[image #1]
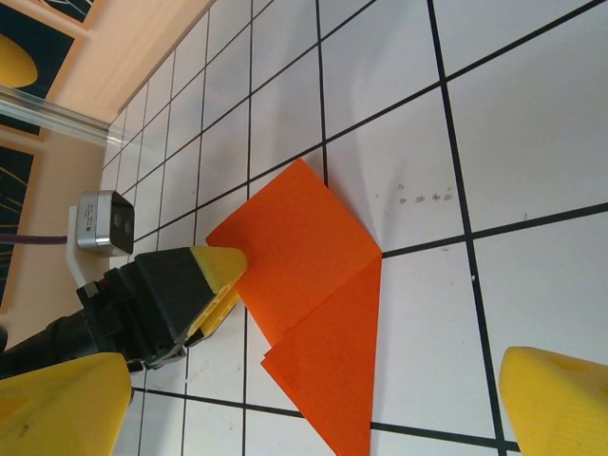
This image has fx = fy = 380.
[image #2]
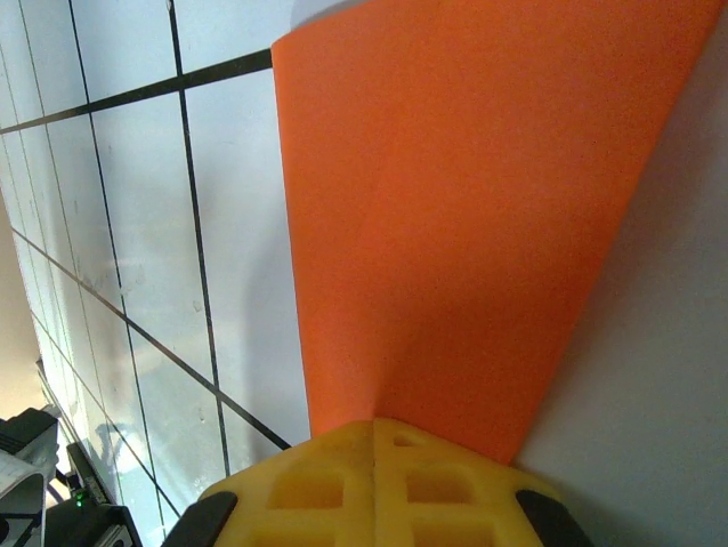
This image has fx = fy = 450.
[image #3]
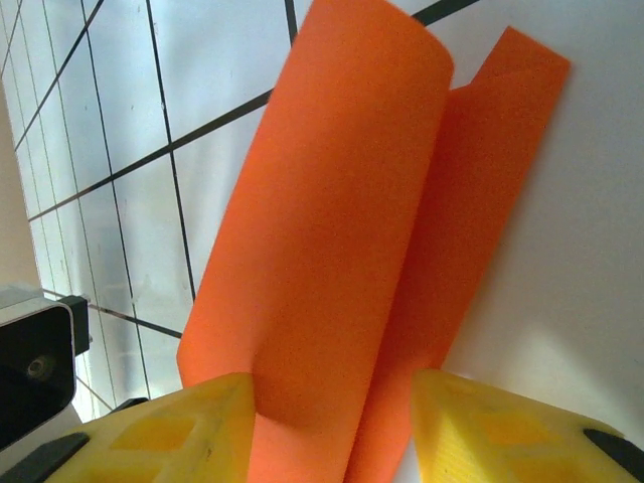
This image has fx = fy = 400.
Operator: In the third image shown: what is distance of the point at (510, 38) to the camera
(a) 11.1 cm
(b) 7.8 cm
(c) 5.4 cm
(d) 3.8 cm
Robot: (b) 7.8 cm
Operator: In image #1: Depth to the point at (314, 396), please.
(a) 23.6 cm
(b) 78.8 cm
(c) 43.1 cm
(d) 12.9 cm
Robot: (a) 23.6 cm
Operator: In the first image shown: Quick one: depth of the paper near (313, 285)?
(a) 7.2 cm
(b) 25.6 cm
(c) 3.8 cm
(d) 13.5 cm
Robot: (b) 25.6 cm
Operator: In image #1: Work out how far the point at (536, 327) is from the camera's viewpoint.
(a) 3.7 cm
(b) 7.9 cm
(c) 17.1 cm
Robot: (c) 17.1 cm
